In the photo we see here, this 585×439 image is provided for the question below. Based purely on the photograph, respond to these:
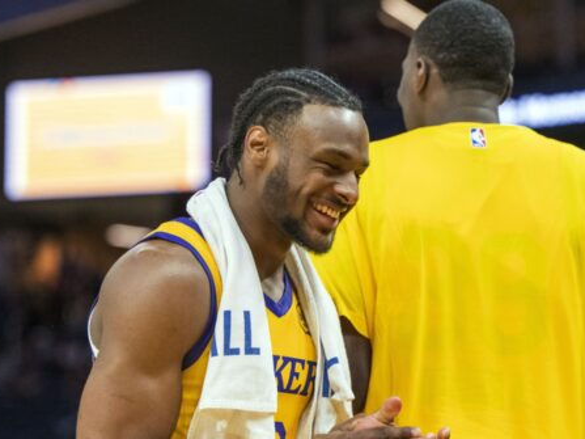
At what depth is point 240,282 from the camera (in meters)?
4.97

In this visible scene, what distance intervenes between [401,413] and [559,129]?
1947cm

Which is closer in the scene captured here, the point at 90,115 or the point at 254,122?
the point at 254,122

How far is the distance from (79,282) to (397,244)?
86.9ft

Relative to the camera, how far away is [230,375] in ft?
15.7

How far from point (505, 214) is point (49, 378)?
2468 cm

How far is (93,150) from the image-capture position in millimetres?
35183

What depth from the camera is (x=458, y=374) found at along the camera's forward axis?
225 inches

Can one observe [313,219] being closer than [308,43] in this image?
Yes

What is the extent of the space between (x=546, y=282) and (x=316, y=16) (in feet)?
95.3

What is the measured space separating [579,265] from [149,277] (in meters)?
1.53

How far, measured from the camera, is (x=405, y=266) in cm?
579

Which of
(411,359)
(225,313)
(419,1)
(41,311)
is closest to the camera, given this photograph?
(225,313)

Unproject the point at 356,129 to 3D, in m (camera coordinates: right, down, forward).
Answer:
(0.14, -0.19, 5.15)

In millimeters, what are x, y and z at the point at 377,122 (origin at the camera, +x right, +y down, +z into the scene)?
(929, -1058, 26441)

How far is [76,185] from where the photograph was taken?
35.5 metres

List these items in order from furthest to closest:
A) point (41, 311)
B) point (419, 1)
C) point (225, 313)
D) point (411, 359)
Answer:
1. point (41, 311)
2. point (419, 1)
3. point (411, 359)
4. point (225, 313)

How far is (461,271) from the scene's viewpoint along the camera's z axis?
5.77m

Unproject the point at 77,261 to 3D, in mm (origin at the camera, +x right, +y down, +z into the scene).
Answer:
(-2960, 578, 33465)

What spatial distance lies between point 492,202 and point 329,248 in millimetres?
840

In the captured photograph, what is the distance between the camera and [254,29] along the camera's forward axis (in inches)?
1473

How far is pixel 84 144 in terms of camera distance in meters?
35.1

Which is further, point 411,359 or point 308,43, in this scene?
point 308,43
